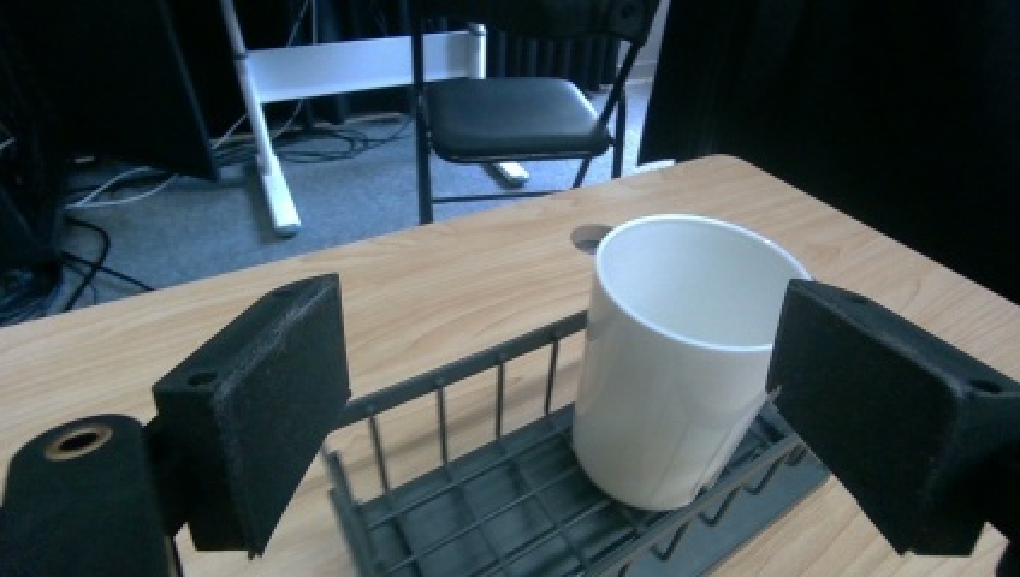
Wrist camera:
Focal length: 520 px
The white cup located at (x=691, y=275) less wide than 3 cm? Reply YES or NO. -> NO
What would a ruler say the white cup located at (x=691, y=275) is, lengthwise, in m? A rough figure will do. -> I'd say 0.12 m.
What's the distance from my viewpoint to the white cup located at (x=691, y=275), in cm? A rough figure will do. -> About 21 cm from the camera.
